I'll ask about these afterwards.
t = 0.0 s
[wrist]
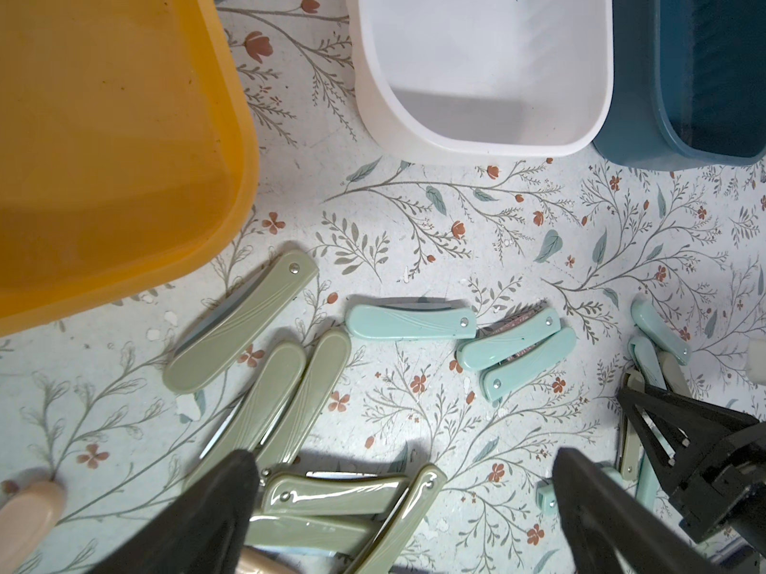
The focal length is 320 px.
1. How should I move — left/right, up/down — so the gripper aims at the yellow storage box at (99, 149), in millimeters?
159 to the left, 72 up
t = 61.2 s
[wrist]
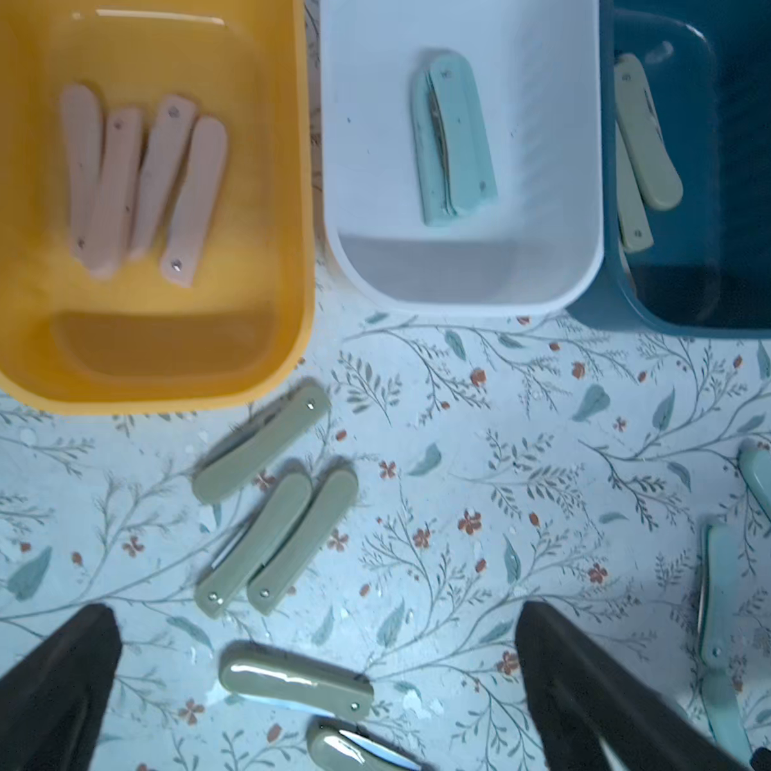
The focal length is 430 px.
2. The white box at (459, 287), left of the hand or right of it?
right
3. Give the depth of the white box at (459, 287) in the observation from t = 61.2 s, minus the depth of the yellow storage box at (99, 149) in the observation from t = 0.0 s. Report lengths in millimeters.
130
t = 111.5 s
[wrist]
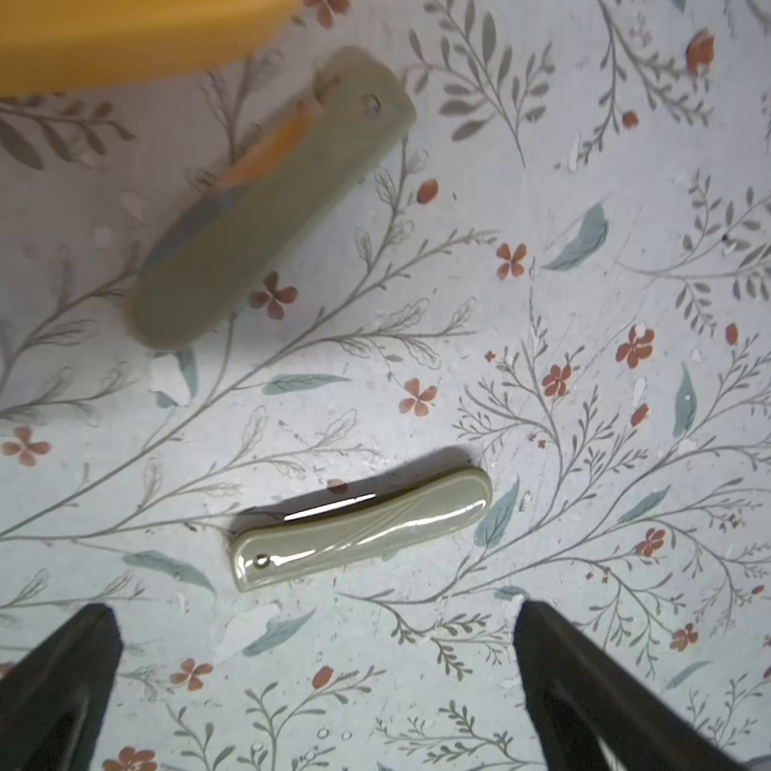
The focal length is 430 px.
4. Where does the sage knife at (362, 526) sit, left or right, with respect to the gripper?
right
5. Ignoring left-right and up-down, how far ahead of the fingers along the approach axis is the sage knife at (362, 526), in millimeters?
58
